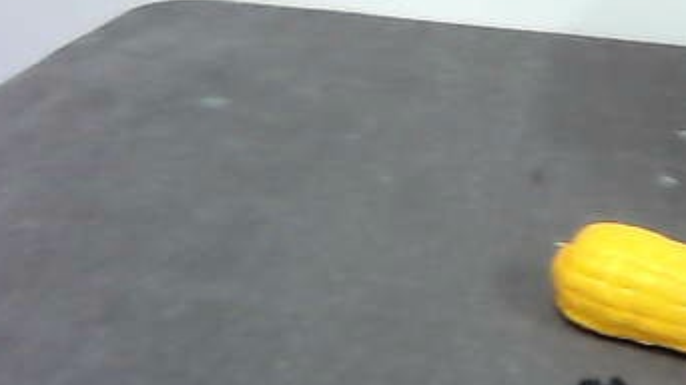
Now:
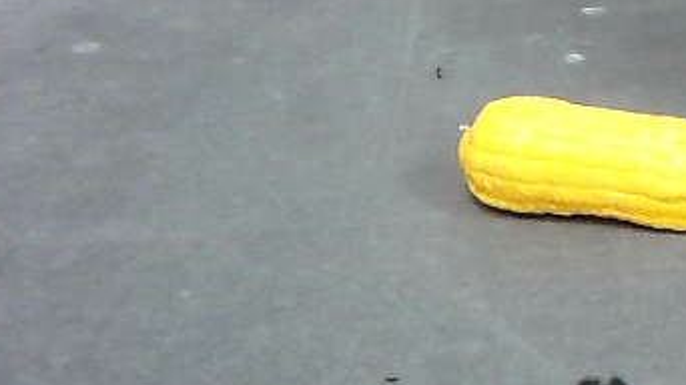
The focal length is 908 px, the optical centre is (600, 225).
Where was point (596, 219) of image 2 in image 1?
[675, 353]
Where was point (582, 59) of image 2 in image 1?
[676, 183]
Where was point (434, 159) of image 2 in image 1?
[524, 265]
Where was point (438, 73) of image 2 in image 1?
[536, 177]
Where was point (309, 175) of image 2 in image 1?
[408, 262]
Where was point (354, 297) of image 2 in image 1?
out of view
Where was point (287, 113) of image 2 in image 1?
[393, 196]
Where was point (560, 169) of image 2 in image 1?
[650, 301]
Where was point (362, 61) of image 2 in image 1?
[467, 154]
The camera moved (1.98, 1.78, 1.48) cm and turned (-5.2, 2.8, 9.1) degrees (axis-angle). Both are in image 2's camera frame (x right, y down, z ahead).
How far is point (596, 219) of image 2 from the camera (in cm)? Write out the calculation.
Same point in image 1: (675, 353)
Lens distortion: small
With the camera's turn undone = (675, 353) rotated by (5.2, -2.8, -9.1) degrees = (643, 260)
Disparity in x = 643 - 596 = 47 px
Pixels from centre = 643 - 600 = 43 px
Depth = (focal length * move right - pixels from centre * move ahead) / disparity = (908 * 1.98 - 43 * 1.48) / 47 = (1797.84 - 63.64) / 47 = 1734.2 / 47 = 36.9 cm
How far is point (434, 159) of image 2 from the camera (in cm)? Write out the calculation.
Same point in image 1: (524, 265)
Lens distortion: small
With the camera's turn undone = (524, 265) rotated by (5.2, -2.8, -9.1) degrees = (480, 198)
Disparity in x = 480 - 434 = 46 px
Pixels from centre = 480 - 600 = -120 px
Depth = (focal length * move right - pixels from centre * move ahead) / disparity = (908 * 1.98 - (-120) * 1.48) / 46 = (1797.84 - (-177.6)) / 46 = 1975.44 / 46 = 42.9 cm
